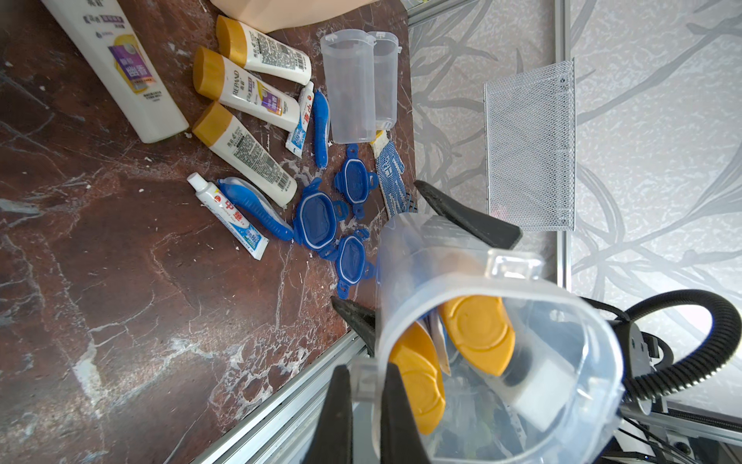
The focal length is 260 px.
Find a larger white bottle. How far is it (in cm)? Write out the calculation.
Position in the image: (116, 68)
Opposite edges: (97, 75), (141, 44)
Size in pixels = sqrt((141 - 97)^2 + (75 - 44)^2) = 54 px
Actual size ≈ 3.8 cm
Distance from the camera = focal length * actual size / size in pixels = 260 * 3.8 / 54 = 18.3 cm
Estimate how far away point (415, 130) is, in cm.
85.2
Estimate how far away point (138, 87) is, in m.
0.196
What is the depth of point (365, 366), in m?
0.086
